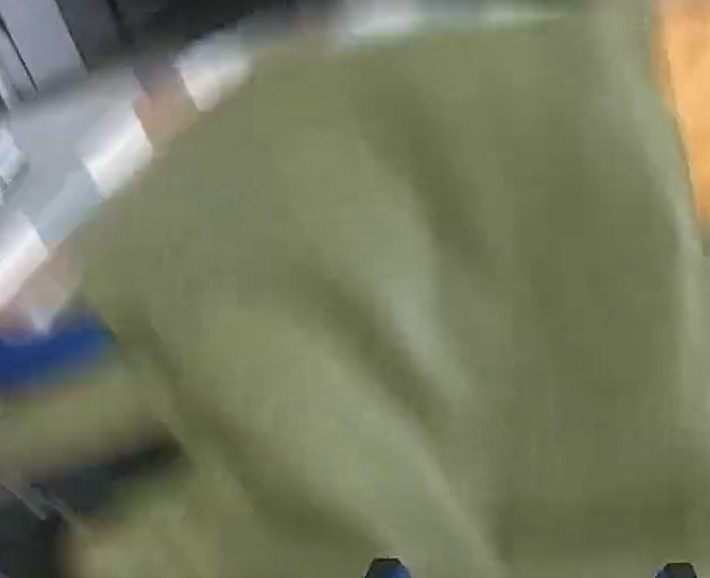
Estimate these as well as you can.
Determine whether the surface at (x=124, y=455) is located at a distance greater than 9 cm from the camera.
Yes.
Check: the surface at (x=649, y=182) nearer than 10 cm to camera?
No.
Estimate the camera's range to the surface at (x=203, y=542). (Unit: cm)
Roughly 16.1 cm.
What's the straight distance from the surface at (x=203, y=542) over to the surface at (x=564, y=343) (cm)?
Close to 10.4 cm.
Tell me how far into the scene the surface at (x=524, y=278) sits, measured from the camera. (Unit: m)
The surface at (x=524, y=278) sits about 0.158 m away.
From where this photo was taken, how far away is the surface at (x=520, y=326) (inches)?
6.2 in, roughly.
